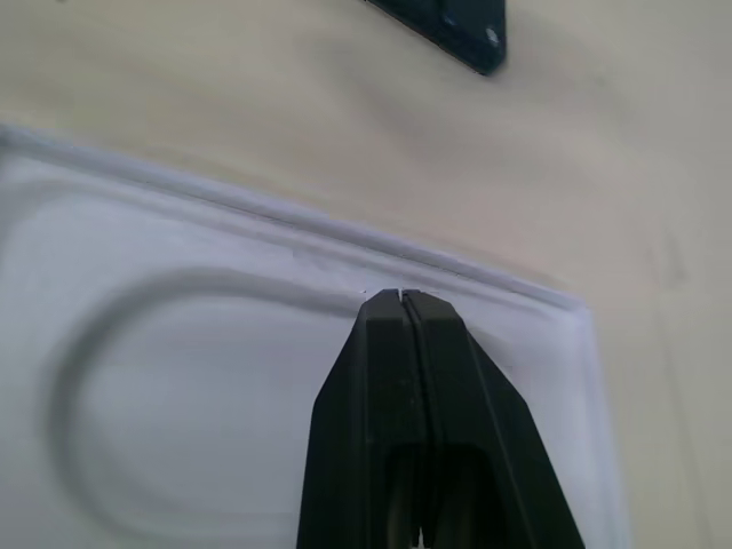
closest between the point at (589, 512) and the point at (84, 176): point at (84, 176)
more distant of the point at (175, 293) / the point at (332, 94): point at (332, 94)
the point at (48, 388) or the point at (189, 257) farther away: point at (189, 257)
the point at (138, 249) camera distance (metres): 0.110
